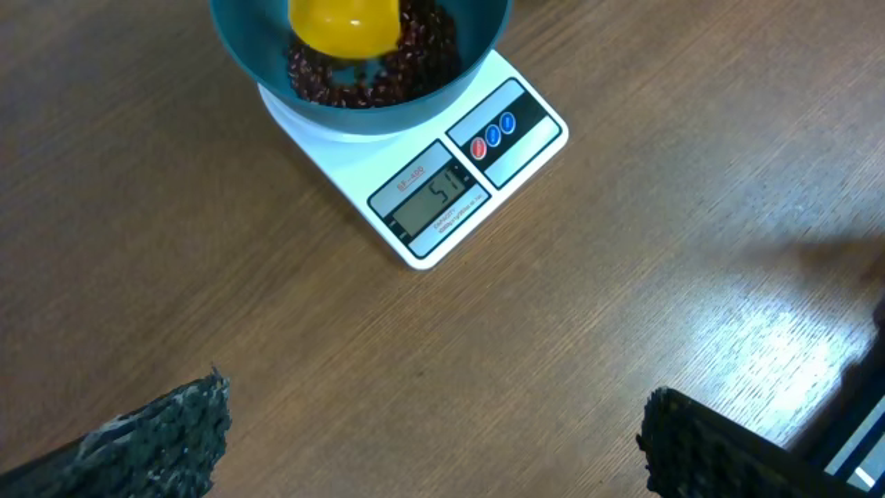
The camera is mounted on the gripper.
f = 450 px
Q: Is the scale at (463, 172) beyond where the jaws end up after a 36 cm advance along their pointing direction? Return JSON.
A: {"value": false}
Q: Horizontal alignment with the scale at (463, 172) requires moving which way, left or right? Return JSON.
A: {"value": "right"}
